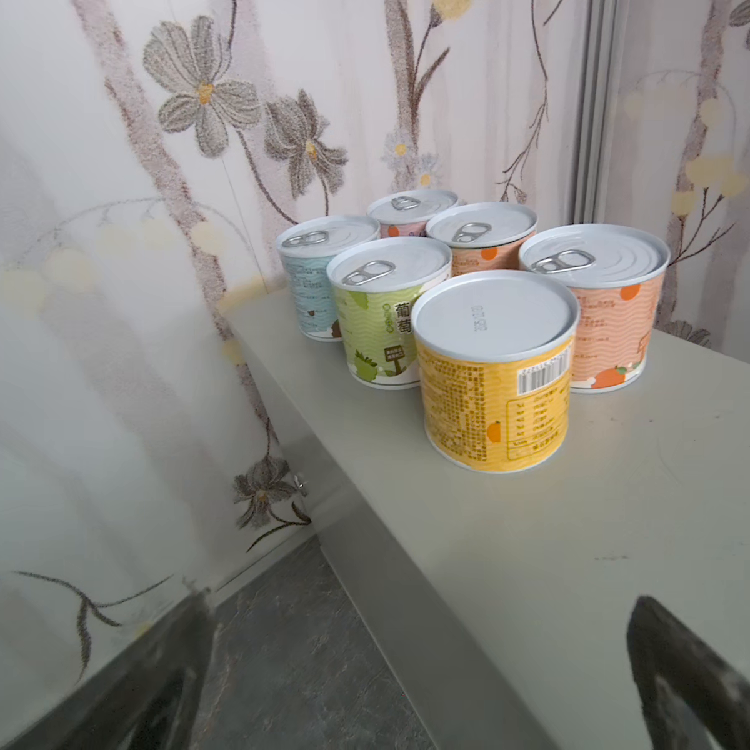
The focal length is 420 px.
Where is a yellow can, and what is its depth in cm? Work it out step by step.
Pixel: (493, 321)
Edges: (496, 270), (496, 472)
Size in the image = 472 - 270 = 202 px
Physical size ≈ 9.5 cm
Depth = focal length × physical size / size in the image = 420 × 9.5 / 202 = 19.8 cm
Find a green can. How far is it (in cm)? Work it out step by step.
Pixel: (385, 272)
Edges: (389, 238), (389, 389)
Size in the image = 389 - 238 = 151 px
Physical size ≈ 9.2 cm
Depth = focal length × physical size / size in the image = 420 × 9.2 / 151 = 25.6 cm
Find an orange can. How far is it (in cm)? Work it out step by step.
Pixel: (610, 261)
Edges: (582, 224), (642, 372)
Size in the image = √((642 - 582)² + (372 - 224)²) = 160 px
Physical size ≈ 8.7 cm
Depth = focal length × physical size / size in the image = 420 × 8.7 / 160 = 22.8 cm
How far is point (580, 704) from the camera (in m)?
0.124
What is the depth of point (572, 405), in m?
0.224
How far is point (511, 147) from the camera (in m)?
0.658
